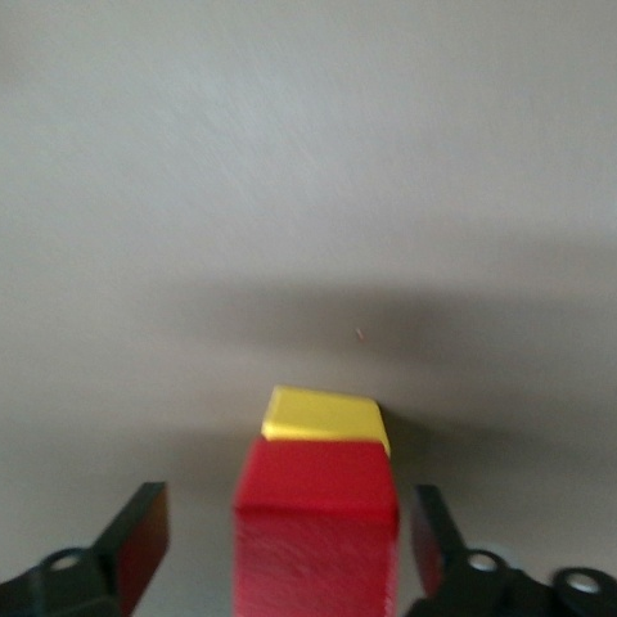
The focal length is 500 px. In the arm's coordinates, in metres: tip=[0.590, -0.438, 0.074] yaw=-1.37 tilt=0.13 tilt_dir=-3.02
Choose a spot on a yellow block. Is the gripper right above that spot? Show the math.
Yellow block: pixel (298, 414)
Going straight down, the gripper lands at: (290, 502)
Error right in the picture ≈ 0.000 m
Error up in the picture ≈ 0.004 m
Picture right, in the arm's axes = (cos(yaw), sin(yaw)) = (cos(-1.37), sin(-1.37)) = (0.199, -0.980)
Picture up, in the arm's axes = (-sin(yaw), cos(yaw)) = (0.980, 0.199)
Move = error right * picture right + error up * picture up = 0.000 * (0.199, -0.980) + 0.004 * (0.980, 0.199) = (0.004, 0.001) m
New position = tip + move = (0.590, -0.438) + (0.004, 0.001) = (0.594, -0.437) m
Length of the move = sqrt(0.004^2 + 0.001^2) = 0.004 m
Lined up (within 0.02 m)? 0.004 < 0.02, so yes
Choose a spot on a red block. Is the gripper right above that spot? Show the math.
Red block: pixel (315, 501)
Going straight down, the gripper lands at: (290, 502)
Error right in the picture ≈ 0.009 m
Error up in the picture ≈ 0.002 m
Picture right, in the arm's axes = (cos(yaw), sin(yaw)) = (cos(-1.37), sin(-1.37)) = (0.199, -0.980)
Picture up, in the arm's axes = (-sin(yaw), cos(yaw)) = (0.980, 0.199)
Move = error right * picture right + error up * picture up = 0.009 * (0.199, -0.980) + 0.002 * (0.980, 0.199) = (0.004, -0.008) m
New position = tip + move = (0.590, -0.438) + (0.004, -0.008) = (0.594, -0.446) m
Length of the move = sqrt(0.004^2 + (-0.008)^2) = 0.009 m
Lined up (within 0.02 m)? 0.009 < 0.02, so yes
